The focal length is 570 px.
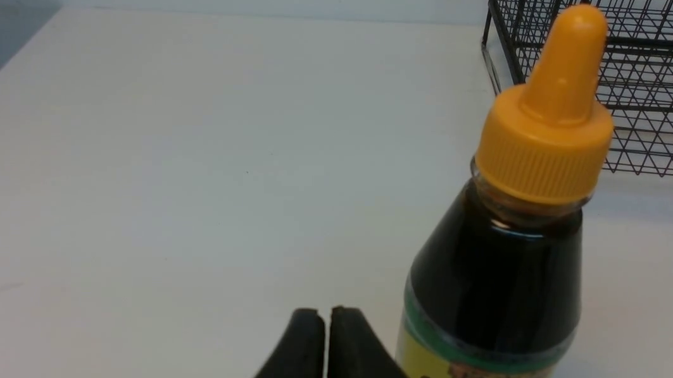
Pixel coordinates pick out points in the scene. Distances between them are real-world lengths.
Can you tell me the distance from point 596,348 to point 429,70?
274 millimetres

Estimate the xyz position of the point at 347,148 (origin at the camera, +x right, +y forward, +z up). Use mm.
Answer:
(8, 399, 28)

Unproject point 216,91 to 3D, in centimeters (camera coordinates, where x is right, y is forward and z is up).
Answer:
(-9.4, 44.8, 7.6)

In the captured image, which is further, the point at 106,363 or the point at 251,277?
the point at 251,277

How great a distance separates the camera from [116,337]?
272 millimetres

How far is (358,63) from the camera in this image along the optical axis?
0.491m

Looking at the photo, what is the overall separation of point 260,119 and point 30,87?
0.603ft

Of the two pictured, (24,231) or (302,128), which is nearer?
(24,231)

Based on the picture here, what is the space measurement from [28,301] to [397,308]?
188 mm

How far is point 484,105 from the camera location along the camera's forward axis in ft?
1.468

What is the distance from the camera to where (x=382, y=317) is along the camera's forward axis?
29.0 centimetres

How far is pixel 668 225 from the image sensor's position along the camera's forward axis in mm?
354

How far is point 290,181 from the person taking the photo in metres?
0.368

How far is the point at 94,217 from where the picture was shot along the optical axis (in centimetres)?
33.4

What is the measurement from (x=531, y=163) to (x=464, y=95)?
334mm

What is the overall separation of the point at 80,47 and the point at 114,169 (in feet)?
0.602

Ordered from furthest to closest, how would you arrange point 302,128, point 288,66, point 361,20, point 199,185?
point 361,20 → point 288,66 → point 302,128 → point 199,185

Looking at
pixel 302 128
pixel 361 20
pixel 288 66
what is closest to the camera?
pixel 302 128

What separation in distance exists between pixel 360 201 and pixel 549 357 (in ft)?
0.673

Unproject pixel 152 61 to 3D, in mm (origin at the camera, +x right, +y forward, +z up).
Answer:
(-154, 479, 107)

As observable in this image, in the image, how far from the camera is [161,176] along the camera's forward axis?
1.201 ft

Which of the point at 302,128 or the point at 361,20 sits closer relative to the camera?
the point at 302,128

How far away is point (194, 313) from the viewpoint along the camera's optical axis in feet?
0.937
